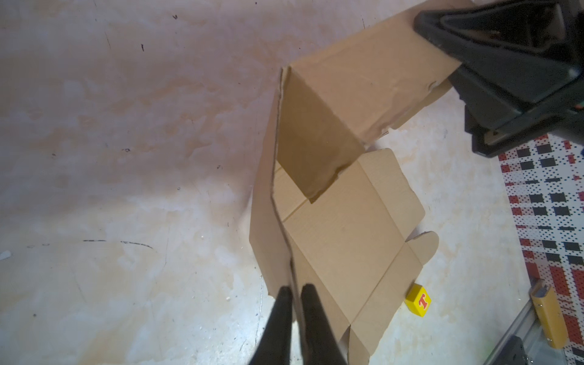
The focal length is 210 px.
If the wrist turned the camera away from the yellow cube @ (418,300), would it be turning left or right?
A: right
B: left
B: left
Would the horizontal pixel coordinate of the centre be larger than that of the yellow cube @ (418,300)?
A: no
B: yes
A: no
